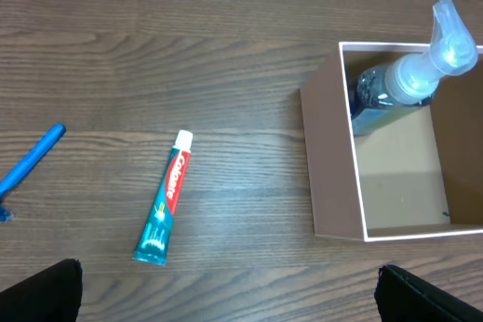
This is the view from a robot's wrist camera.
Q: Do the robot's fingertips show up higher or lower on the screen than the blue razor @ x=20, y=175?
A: Lower
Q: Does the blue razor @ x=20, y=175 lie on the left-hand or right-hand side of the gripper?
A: Left
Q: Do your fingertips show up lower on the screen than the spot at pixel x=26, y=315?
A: No
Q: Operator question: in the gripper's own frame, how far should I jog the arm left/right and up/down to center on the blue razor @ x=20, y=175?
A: Left: 216 mm; down: 70 mm
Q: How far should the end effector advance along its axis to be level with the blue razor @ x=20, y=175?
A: Around 203 mm
